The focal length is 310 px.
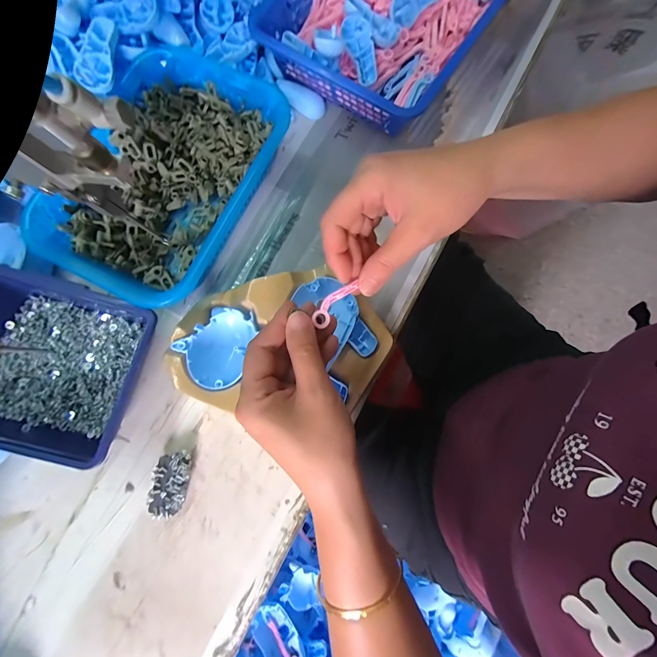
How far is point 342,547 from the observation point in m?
0.189

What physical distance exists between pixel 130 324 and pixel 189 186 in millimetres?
163

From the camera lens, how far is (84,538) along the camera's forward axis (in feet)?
0.981

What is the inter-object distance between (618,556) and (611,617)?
0.083 feet

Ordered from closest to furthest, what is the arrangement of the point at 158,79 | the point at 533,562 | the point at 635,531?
the point at 635,531 → the point at 533,562 → the point at 158,79

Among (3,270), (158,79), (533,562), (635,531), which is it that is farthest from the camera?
(158,79)

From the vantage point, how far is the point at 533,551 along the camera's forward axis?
0.600 feet

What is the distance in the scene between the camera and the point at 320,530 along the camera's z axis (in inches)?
7.78

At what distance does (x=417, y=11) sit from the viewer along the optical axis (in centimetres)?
37.1

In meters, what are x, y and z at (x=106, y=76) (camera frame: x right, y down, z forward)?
(-0.223, -0.253, 0.311)

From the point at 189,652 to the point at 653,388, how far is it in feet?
1.336

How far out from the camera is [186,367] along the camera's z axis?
0.274 meters

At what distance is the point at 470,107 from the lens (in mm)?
373

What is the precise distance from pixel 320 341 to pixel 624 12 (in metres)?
0.982

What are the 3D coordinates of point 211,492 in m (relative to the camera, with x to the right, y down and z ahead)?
(-0.114, 0.159, 0.301)

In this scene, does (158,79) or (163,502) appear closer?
(163,502)

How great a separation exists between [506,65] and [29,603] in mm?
769

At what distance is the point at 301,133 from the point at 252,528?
1.422 ft

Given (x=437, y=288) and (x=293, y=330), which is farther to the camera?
(x=437, y=288)

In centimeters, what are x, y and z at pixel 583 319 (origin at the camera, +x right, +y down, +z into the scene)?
(82.5, -2.8, 100.2)

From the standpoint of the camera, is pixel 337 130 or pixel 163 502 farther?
pixel 337 130

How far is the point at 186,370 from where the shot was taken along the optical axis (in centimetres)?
27.3

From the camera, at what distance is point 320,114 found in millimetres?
376
